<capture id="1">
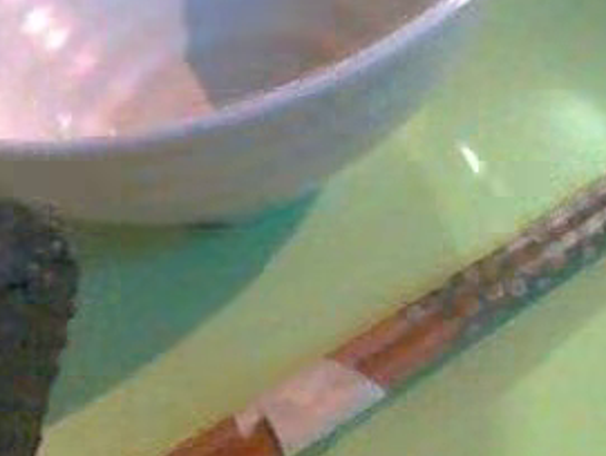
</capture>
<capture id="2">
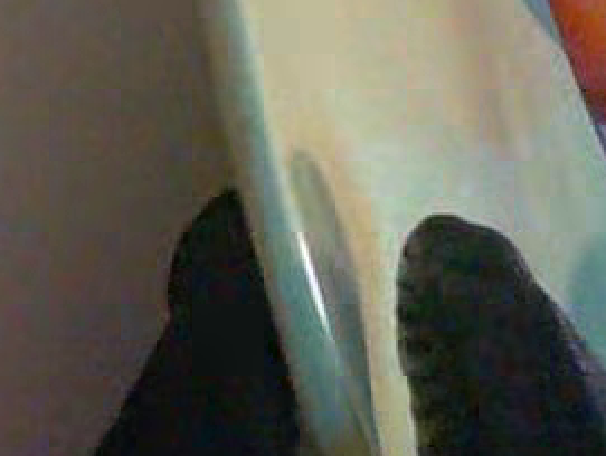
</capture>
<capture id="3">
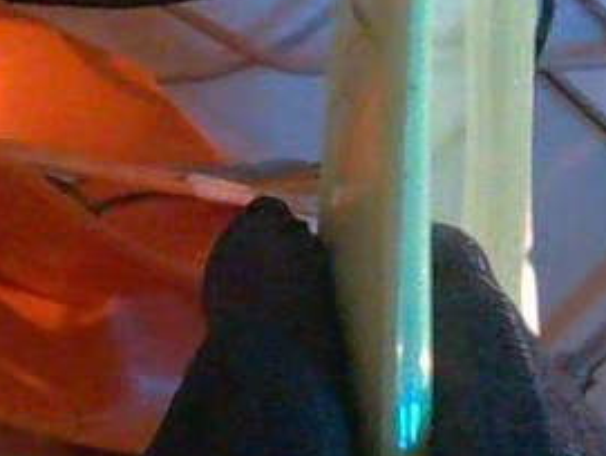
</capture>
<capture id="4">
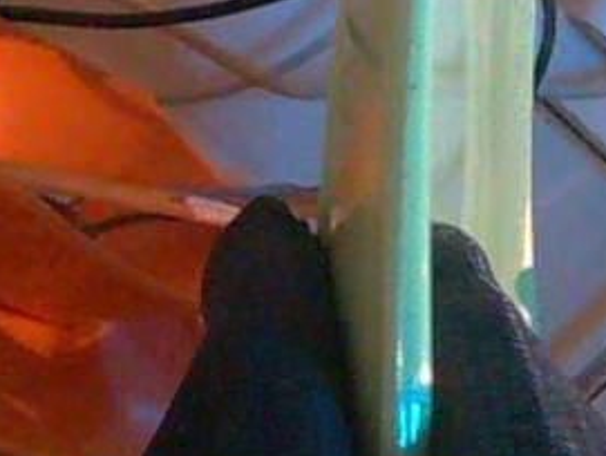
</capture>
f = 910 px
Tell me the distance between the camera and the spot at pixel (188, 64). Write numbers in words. forty-six centimetres
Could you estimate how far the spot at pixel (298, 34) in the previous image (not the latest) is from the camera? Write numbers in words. forty-seven centimetres
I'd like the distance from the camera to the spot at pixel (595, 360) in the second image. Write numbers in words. eight centimetres
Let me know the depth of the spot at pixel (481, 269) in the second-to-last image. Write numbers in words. eight centimetres
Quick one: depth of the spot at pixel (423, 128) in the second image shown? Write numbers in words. sixteen centimetres
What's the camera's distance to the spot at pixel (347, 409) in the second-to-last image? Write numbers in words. seven centimetres
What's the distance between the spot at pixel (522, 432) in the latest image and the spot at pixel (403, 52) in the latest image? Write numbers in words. three centimetres
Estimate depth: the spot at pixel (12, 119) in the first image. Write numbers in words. twenty-one centimetres
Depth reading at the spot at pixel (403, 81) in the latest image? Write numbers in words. seven centimetres
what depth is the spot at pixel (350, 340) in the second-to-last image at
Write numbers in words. seven centimetres
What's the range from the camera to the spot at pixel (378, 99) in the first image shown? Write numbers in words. seventeen centimetres
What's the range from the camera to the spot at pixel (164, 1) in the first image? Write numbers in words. twenty-five centimetres
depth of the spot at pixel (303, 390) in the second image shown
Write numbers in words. seven centimetres
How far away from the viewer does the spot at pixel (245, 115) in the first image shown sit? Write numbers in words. fifteen centimetres
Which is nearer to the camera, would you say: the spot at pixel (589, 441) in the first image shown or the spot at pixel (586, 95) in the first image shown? the spot at pixel (589, 441) in the first image shown
